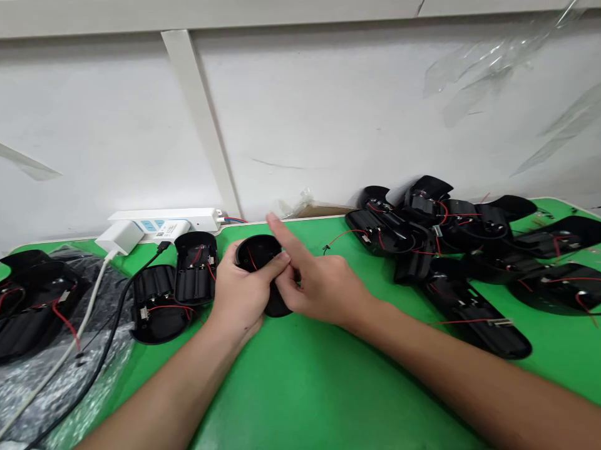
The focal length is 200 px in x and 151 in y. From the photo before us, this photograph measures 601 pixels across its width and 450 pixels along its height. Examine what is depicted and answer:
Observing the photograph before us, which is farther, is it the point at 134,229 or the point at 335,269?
the point at 134,229

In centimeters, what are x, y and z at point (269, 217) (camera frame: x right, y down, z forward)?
(-3.1, -1.0, 18.9)

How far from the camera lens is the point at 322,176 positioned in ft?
1.205

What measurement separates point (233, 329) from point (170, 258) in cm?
22.2

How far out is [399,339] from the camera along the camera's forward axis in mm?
195

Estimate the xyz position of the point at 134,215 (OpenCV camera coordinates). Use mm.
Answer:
(-297, -24, 314)

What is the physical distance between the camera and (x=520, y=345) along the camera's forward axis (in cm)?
24.6

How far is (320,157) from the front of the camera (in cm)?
33.0

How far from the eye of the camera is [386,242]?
1.194 ft

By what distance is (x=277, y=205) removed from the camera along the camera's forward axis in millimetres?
400

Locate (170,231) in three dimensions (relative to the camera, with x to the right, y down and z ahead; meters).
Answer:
(-0.207, 0.015, 0.288)

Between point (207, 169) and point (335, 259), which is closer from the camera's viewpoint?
point (335, 259)

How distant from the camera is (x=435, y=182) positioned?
1.390 ft

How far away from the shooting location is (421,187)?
0.426 meters

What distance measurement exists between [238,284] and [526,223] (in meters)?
0.570

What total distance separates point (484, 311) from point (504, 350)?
4.9cm

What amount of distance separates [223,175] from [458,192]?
521 mm

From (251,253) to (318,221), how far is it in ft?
0.633

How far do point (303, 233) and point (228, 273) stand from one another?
0.619 ft

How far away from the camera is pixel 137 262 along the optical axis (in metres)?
0.307
